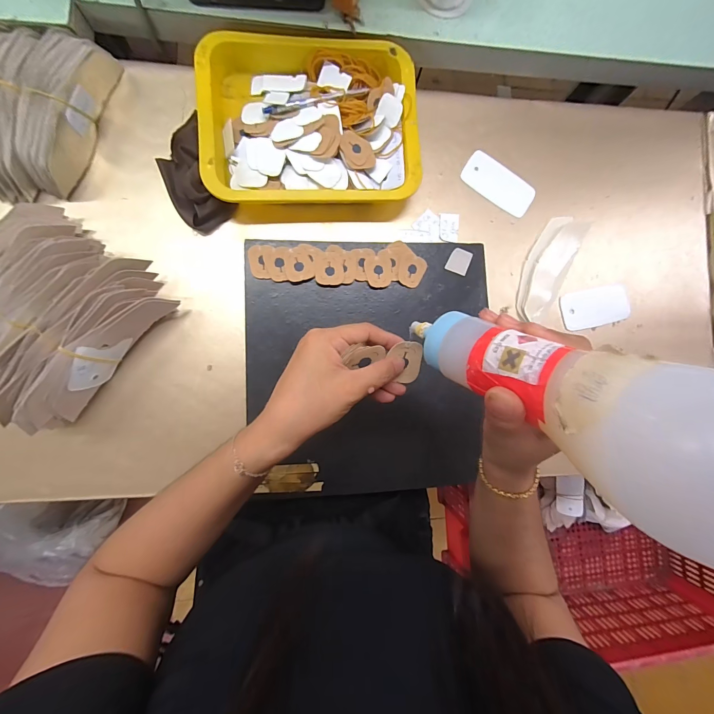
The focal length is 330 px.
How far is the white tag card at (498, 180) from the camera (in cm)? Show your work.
Edges: (466, 162), (529, 206)
Actual size ~ 10.7 cm
Size in pixels = sqrt((529 - 466)**2 + (206 - 162)**2) = 77 px
Depth = focal length * actual size / size in pixels = 330 * 10.7 / 77 = 45.9 cm
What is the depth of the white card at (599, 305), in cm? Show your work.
Edges: (561, 315), (629, 300)
Actual size ~ 9.8 cm
Size in pixels = sqrt((629 - 561)**2 + (315 - 300)**2) = 70 px
Depth = focal length * actual size / size in pixels = 330 * 9.8 / 70 = 46.2 cm
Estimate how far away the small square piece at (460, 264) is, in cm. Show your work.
Edges: (463, 249), (454, 273)
Actual size ~ 3.3 cm
Size in pixels = sqrt((463 - 454)**2 + (273 - 249)**2) = 26 px
Depth = focal length * actual size / size in pixels = 330 * 3.3 / 26 = 41.9 cm
